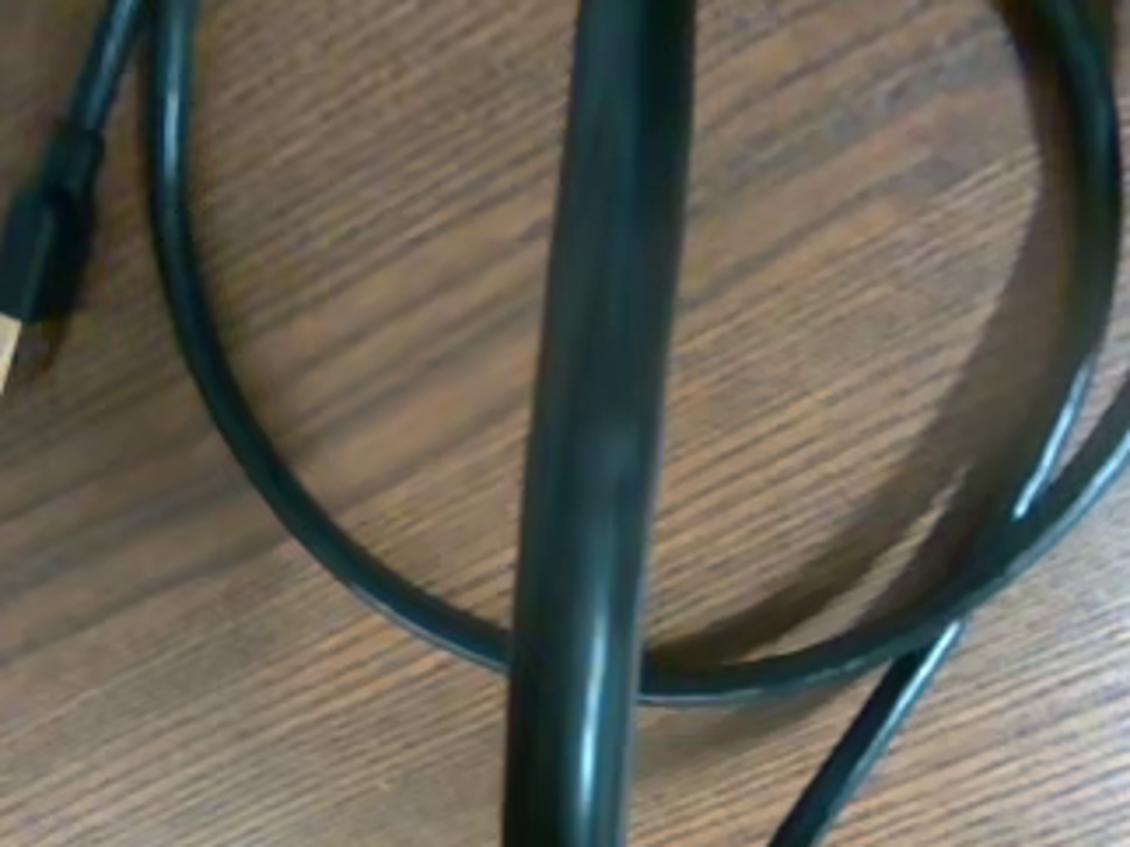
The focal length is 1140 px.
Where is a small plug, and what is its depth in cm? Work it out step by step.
Position in the image: (36, 274)
Endpoints: (1, 393), (78, 131)
Span in the image = sqrt((78 - 1)**2 + (393 - 131)**2) = 273 px
True span ~ 4.1 cm
Distance from the camera = focal length * true span / span in the image = 1140 * 4.1 / 273 = 17.1 cm
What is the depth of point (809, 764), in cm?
16.6
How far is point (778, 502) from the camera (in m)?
0.158
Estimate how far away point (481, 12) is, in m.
0.151
